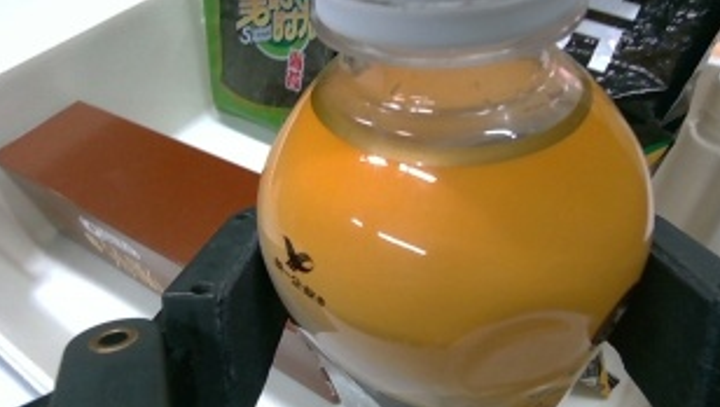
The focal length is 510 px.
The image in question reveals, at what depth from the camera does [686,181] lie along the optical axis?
18.7 cm

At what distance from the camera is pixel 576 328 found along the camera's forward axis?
0.063 meters

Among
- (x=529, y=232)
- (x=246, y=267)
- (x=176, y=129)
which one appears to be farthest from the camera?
(x=176, y=129)

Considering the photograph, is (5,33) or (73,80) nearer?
(73,80)

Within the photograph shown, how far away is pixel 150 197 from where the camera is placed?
20.1 centimetres

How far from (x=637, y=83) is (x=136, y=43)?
0.254m

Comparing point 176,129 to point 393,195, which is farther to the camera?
point 176,129

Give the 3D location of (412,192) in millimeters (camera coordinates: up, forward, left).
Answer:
(1, 61, -6)

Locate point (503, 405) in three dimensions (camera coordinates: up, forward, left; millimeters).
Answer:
(-28, 70, -20)

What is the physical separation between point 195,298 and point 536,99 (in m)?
0.052

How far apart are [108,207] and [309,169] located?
15.9cm

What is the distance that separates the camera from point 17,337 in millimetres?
213

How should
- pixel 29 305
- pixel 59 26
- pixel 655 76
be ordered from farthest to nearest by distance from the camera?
pixel 59 26, pixel 29 305, pixel 655 76

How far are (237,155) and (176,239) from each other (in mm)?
126

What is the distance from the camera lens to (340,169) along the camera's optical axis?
0.065m

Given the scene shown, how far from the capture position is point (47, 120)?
250mm

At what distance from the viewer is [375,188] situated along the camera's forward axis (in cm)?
6.2

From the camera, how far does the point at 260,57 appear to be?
0.918 feet

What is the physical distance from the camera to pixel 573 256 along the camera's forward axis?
0.060 metres

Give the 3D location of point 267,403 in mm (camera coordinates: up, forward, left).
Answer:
(-74, 190, 34)

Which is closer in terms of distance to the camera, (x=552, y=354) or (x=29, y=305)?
(x=552, y=354)

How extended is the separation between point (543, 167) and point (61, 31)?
0.519 m

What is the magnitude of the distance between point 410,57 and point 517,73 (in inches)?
0.54
